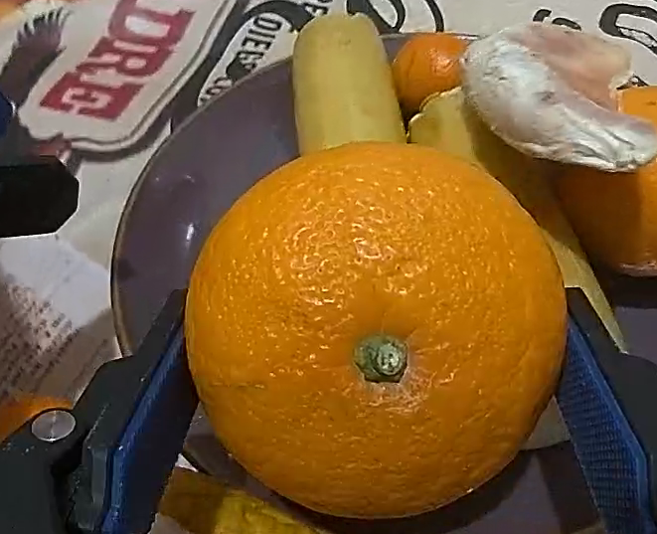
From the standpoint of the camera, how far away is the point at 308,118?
18.1 centimetres

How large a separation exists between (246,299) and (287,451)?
0.02 metres

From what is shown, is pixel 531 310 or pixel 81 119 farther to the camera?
pixel 81 119

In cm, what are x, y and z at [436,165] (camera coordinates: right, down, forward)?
(1.8, -1.7, 10.1)

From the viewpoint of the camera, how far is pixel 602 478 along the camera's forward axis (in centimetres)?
8.0

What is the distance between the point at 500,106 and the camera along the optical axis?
0.431ft

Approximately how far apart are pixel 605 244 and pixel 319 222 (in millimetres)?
90

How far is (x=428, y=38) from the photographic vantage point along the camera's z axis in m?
0.20

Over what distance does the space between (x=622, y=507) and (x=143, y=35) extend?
0.26m

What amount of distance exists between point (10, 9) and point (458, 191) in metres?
0.32

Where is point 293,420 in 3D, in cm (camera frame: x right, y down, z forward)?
(-0.5, 2.3, 8.9)

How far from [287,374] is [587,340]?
0.05 metres

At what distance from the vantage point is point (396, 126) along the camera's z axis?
0.17 m

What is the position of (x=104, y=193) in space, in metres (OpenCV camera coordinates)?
(-0.078, -0.023, 0.203)

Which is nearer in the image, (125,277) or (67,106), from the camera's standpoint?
(125,277)

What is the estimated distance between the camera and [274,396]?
9.0cm

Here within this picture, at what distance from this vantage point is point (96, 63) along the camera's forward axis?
0.24 meters

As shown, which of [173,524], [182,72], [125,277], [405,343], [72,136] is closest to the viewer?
[405,343]

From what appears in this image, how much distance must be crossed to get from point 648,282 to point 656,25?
0.15 m

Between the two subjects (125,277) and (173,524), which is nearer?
(173,524)

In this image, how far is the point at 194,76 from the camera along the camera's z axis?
0.792ft

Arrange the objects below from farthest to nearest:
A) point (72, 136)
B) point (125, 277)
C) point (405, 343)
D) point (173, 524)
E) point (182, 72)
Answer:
1. point (182, 72)
2. point (72, 136)
3. point (125, 277)
4. point (173, 524)
5. point (405, 343)

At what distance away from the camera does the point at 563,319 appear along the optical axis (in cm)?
9.7
